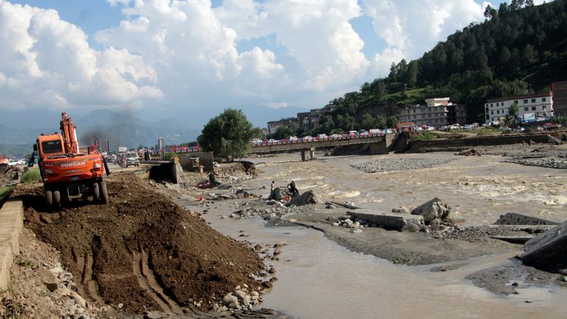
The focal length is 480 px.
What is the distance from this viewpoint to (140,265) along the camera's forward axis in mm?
11438

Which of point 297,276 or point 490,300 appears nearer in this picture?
point 490,300

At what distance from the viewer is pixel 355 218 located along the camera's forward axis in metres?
19.7

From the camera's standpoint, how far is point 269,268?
1330 cm

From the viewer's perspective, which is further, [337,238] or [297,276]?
[337,238]

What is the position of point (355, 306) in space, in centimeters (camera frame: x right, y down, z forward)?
(155, 317, 1037)

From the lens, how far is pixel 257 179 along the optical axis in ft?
169

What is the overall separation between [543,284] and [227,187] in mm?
30640

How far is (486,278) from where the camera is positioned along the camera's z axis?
1134 cm

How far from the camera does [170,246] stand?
1199 centimetres

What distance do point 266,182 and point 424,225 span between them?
98.0 feet

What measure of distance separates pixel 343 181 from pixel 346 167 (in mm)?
23631

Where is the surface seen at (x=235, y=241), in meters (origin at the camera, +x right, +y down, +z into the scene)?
(-1.54, 2.64, 15.59)

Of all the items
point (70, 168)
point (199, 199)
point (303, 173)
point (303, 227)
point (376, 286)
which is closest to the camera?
point (376, 286)

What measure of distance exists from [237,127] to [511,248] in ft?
222

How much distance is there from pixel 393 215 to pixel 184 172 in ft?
116

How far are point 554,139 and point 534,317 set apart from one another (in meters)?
72.2

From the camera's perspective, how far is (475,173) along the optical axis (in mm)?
44438

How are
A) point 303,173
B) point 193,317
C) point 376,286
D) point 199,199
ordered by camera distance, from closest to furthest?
1. point 193,317
2. point 376,286
3. point 199,199
4. point 303,173

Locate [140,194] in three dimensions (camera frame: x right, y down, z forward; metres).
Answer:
(-5.87, 1.44, 19.78)

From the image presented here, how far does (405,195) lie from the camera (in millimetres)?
30922

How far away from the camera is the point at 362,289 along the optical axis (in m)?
11.4

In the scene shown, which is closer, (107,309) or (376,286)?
(107,309)
